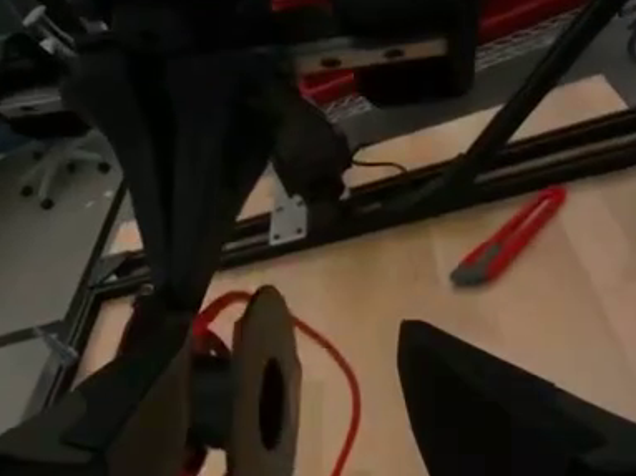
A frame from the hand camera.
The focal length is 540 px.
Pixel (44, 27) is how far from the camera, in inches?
Estimated at 114.9 inches.
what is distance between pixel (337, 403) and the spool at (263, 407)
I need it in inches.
Estimated: 15.0 inches.
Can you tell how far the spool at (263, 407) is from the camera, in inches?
The spool at (263, 407) sits about 5.8 inches away.
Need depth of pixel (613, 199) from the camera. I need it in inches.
22.8 inches from the camera.
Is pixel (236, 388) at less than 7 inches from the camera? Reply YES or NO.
YES
